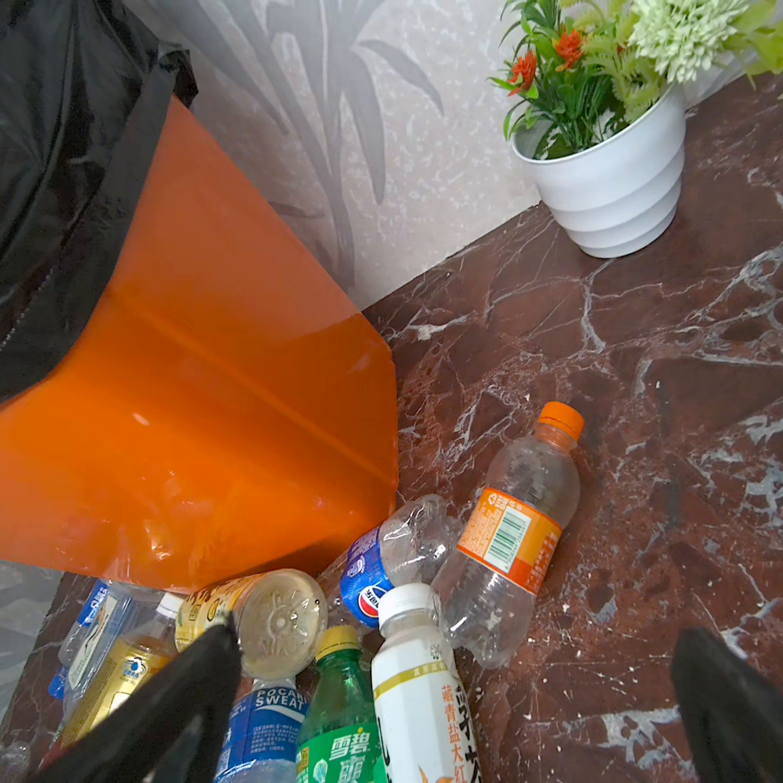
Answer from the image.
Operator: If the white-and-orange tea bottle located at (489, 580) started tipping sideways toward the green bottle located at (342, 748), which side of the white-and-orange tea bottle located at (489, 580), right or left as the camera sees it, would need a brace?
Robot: left
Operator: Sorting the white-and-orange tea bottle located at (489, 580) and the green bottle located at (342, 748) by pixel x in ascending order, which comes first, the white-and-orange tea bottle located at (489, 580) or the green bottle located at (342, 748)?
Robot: the green bottle
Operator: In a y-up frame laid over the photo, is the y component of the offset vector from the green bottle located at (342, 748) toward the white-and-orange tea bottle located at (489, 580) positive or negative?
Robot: positive
